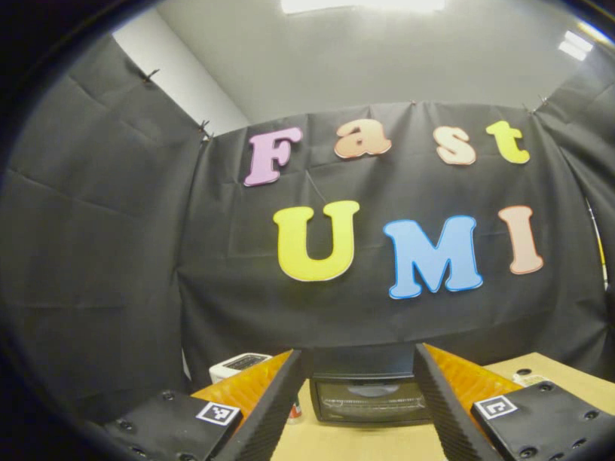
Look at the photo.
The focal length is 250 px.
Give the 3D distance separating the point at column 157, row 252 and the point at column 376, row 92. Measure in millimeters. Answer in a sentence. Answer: My estimate is 2432 mm.
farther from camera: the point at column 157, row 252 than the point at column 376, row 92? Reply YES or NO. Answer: NO.
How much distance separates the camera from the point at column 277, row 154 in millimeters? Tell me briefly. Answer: Approximately 1143 mm.
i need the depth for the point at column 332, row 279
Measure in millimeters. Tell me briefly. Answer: Approximately 886 mm.
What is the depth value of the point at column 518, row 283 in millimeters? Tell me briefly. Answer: 654 mm.
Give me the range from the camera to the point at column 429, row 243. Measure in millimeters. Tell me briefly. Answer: About 824 mm from the camera.
